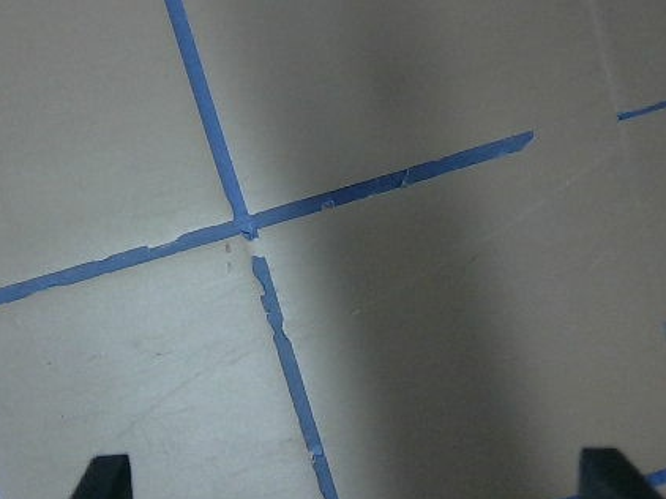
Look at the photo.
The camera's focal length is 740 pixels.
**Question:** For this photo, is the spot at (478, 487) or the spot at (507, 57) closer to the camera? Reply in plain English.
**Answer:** Pretty sure it's the spot at (507, 57).

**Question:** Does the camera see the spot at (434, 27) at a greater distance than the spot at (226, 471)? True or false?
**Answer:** False.

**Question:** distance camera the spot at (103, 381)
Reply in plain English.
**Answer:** Maybe 19.0 inches.

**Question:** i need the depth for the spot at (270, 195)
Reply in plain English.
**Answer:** It's 17.8 inches away.

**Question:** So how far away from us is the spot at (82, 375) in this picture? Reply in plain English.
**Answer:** Estimated at 18.9 inches.

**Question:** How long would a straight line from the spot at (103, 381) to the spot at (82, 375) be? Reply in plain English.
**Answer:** Approximately 0.5 inches.

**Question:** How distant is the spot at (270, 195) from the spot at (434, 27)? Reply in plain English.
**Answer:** Around 5.5 inches.

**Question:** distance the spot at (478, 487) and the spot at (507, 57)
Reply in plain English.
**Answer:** I get 11.3 inches.

